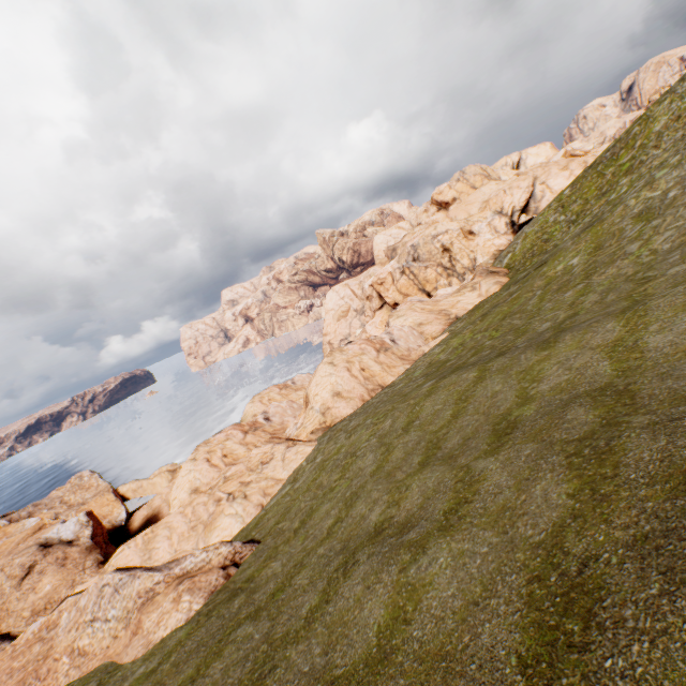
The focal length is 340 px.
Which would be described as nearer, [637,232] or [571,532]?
[571,532]

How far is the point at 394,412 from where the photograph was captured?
19.9 metres

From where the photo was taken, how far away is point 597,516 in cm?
529

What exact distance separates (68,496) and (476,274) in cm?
7829

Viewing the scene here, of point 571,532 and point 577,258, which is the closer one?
point 571,532

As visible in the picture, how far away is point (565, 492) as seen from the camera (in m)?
6.39

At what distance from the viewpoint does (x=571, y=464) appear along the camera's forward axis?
6.93 m

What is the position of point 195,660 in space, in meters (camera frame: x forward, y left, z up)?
(10.19, 4.38, -9.44)

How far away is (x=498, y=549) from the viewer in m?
6.32

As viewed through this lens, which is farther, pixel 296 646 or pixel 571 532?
pixel 296 646

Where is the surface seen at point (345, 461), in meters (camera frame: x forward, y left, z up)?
(19.03, -0.15, -6.57)

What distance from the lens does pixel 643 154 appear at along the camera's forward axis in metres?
41.5

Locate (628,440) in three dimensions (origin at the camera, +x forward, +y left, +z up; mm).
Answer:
(6418, -5345, -1815)

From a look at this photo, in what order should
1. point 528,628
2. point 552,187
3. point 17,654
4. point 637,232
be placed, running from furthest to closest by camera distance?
point 552,187 → point 637,232 → point 17,654 → point 528,628

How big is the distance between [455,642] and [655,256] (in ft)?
69.3

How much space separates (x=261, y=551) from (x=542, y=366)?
14969mm

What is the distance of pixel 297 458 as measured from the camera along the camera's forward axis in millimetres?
25984

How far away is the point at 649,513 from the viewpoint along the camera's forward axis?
15.2 ft

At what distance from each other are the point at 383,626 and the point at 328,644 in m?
1.51

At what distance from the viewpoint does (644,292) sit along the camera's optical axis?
14.6m

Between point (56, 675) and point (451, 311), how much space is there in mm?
45646

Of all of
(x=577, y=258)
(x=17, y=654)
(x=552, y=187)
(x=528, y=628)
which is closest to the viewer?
(x=528, y=628)

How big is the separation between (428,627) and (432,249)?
6812 cm
